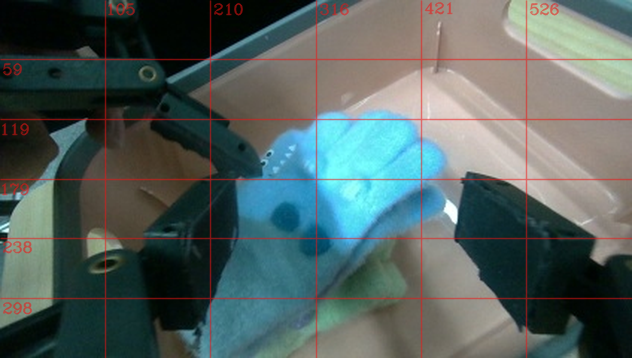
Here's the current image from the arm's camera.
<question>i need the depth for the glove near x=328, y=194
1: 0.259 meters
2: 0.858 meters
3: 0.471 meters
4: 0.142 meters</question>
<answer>4</answer>
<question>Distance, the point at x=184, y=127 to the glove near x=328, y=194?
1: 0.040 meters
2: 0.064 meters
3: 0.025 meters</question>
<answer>2</answer>
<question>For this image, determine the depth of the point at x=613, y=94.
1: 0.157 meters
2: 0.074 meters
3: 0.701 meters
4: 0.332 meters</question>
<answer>1</answer>
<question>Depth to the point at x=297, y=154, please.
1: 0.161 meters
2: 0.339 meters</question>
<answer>1</answer>
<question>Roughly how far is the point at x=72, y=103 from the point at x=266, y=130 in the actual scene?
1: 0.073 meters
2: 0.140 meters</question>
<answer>2</answer>
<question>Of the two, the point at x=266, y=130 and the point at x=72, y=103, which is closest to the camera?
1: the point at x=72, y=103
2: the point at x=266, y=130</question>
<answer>1</answer>
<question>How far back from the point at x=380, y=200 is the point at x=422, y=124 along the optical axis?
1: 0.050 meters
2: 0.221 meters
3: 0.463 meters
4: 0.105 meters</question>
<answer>4</answer>
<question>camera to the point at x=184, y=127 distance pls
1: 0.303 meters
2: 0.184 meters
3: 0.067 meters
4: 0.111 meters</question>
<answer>4</answer>
